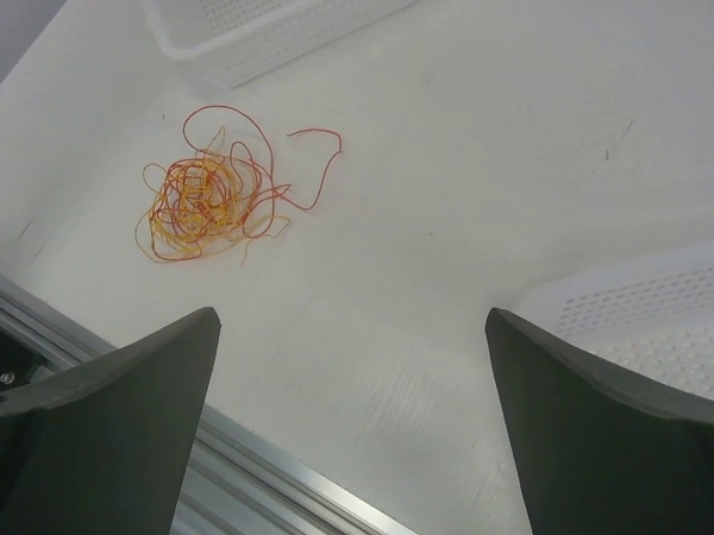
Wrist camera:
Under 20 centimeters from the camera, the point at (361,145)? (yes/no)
No.
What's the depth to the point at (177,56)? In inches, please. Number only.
20
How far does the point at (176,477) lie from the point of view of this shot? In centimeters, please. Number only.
12
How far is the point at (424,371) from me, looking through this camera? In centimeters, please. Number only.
45
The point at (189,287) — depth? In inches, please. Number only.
20
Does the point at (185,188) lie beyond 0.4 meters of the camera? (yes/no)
Yes.
